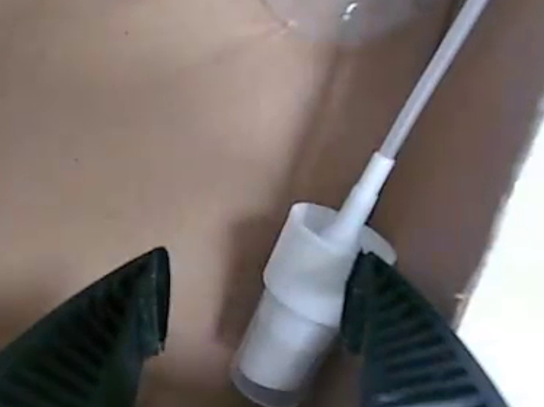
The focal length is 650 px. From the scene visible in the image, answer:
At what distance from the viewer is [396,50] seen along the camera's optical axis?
179 millimetres

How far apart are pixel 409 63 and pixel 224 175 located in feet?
0.189

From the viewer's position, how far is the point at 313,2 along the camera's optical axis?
17.3 centimetres

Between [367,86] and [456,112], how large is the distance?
0.028 meters

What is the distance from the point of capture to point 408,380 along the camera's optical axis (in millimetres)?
103

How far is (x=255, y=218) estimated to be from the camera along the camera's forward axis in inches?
7.08

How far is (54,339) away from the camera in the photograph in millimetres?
102

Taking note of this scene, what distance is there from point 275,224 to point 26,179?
0.068 meters

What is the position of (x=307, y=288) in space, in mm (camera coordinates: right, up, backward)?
(8, -20, -154)

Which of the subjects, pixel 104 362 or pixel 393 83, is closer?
pixel 104 362

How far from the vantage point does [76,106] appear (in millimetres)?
171

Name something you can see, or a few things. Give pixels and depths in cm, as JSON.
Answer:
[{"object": "cardboard box", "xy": [98, 220], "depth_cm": 17.5}]

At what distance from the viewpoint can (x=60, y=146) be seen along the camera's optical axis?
172 mm

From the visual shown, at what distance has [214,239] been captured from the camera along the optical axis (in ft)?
0.587

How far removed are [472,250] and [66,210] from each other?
10.3 cm

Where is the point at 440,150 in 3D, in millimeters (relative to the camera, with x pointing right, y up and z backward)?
(40, 13, -162)

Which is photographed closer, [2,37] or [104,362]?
[104,362]
